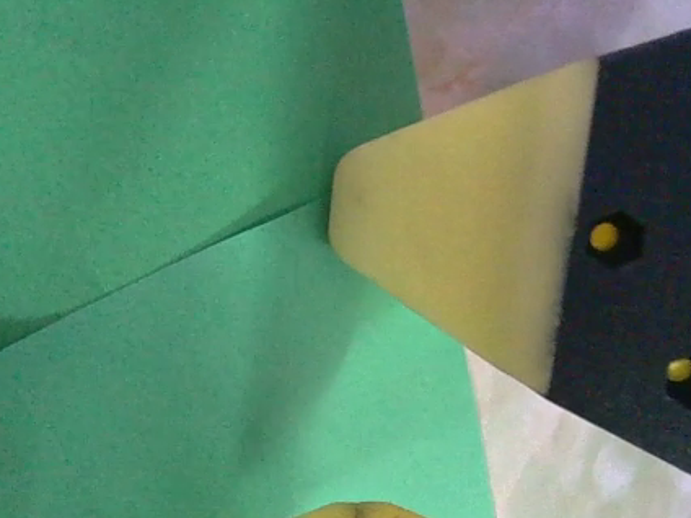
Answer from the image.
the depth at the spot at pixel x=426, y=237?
Roughly 79 mm.
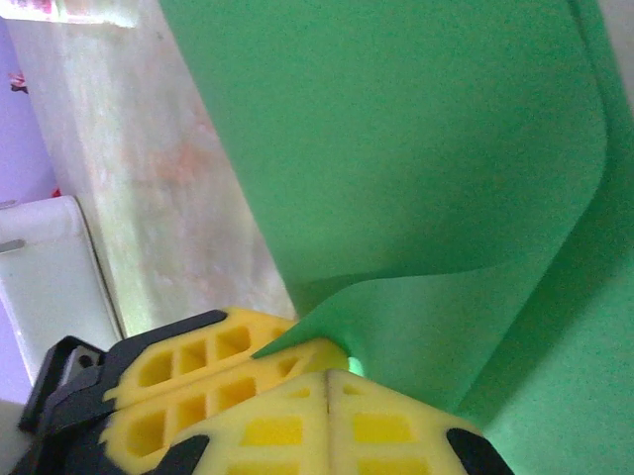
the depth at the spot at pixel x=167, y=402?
Roughly 101 mm.
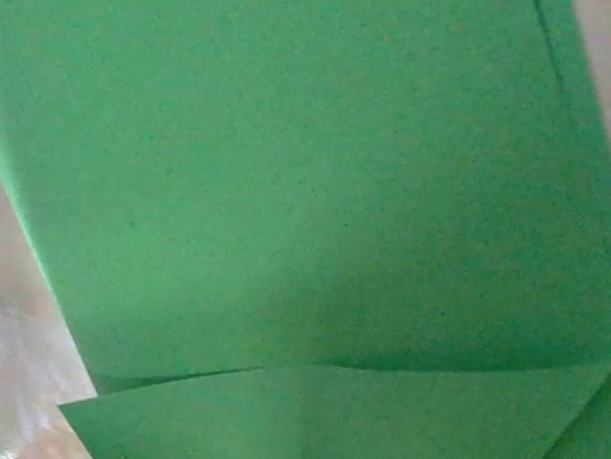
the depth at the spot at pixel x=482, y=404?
Roughly 65 mm.
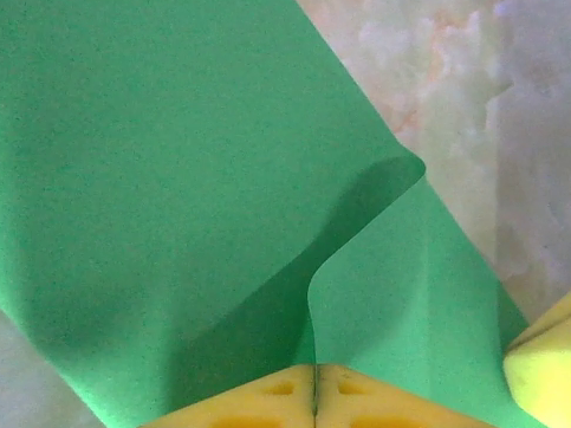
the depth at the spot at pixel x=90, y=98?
Roughly 98 mm.
